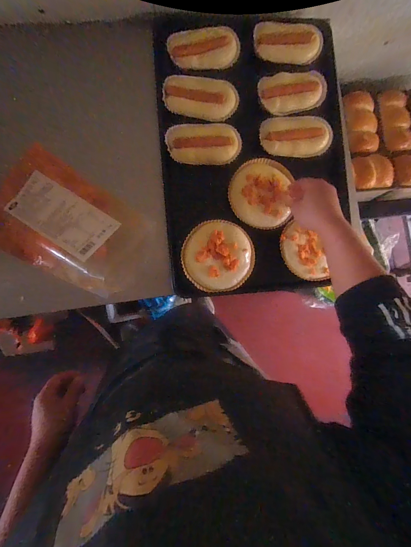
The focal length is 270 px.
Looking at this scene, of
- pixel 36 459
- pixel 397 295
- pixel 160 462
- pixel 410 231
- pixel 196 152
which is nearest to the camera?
pixel 160 462

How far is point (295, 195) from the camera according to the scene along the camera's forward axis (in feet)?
1.652

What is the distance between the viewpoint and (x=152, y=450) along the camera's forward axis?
239 mm

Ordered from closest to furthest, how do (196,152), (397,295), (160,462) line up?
(160,462)
(397,295)
(196,152)

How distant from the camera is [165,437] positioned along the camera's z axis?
0.251 m

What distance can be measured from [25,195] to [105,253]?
0.179 meters

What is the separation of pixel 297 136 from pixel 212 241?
300 millimetres

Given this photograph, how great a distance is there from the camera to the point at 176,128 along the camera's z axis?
0.580 metres

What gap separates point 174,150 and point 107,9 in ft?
1.109

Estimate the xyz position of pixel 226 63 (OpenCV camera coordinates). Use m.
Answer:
(0.046, -0.462, 0.599)

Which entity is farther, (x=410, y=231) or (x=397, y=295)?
(x=410, y=231)

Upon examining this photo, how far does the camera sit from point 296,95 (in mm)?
607

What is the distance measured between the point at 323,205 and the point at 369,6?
607mm

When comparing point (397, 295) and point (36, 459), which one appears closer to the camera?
point (397, 295)

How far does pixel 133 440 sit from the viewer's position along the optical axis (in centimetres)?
25.3

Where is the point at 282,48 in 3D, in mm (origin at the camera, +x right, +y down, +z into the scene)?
(170, -501, 606)

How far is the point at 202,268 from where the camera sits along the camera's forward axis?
56.4cm

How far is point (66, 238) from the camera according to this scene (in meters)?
0.483

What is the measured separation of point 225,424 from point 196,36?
0.717 meters

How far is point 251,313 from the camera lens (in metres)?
0.842

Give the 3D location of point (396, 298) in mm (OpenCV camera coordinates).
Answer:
(249, 33, 357)

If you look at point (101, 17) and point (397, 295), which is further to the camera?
point (101, 17)

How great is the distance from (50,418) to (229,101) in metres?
0.702
